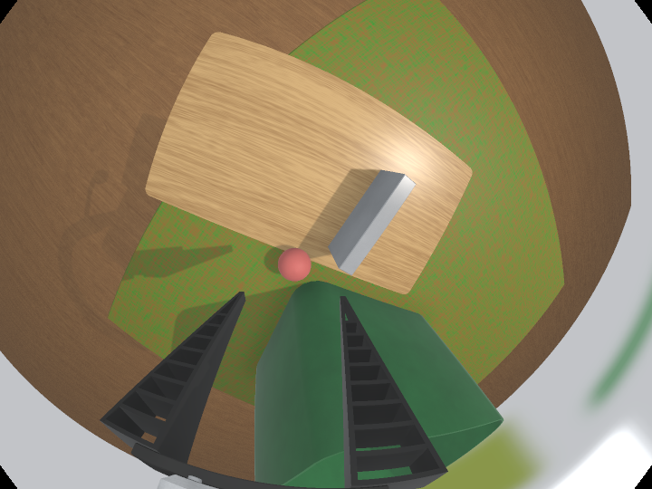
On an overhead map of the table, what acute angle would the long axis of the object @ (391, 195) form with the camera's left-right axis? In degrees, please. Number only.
56
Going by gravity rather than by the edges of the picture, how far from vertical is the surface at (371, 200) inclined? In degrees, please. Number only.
0
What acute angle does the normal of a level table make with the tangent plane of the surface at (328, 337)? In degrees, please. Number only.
0
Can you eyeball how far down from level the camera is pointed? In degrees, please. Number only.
67
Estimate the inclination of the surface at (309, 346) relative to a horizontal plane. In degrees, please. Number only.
90
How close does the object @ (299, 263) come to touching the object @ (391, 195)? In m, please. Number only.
0.026
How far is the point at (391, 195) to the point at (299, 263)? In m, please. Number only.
0.124
